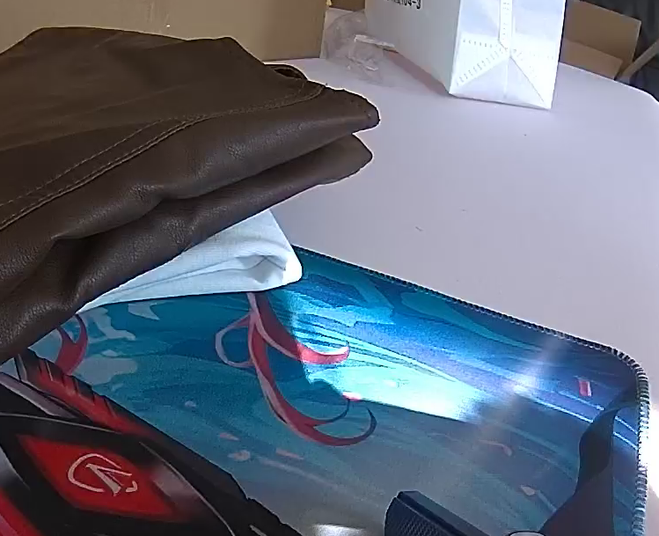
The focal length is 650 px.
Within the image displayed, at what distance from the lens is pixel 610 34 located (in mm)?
1407

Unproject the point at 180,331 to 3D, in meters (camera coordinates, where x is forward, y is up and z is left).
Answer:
(0.210, -0.021, 0.048)

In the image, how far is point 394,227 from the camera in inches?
11.93

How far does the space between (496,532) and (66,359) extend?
136mm

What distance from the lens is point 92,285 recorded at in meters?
0.176

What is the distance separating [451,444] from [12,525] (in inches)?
4.76

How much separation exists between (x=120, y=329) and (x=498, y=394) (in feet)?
0.410

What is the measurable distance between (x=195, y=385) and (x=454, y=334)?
0.095 metres

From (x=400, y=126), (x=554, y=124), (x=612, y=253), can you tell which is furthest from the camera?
(x=554, y=124)

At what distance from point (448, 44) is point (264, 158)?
1.211 feet

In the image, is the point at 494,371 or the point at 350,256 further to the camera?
the point at 350,256

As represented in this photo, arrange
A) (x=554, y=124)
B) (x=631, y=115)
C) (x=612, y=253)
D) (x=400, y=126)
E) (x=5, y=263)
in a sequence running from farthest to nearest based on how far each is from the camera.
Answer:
(x=631, y=115) > (x=554, y=124) > (x=400, y=126) > (x=612, y=253) > (x=5, y=263)

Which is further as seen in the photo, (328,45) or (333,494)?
(328,45)

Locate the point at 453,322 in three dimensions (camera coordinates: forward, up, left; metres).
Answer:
(0.238, -0.019, -0.046)

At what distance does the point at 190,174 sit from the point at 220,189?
0.90 inches

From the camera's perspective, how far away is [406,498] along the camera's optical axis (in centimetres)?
13.4

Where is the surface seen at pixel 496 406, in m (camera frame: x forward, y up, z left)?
(0.200, -0.041, -0.054)

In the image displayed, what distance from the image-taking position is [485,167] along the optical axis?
15.56 inches

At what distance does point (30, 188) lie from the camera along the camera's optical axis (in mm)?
160

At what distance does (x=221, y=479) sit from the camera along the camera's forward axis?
0.159 m

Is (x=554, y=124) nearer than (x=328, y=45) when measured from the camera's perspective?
Yes

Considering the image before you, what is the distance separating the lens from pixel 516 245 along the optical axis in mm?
305

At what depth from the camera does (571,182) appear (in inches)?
15.59
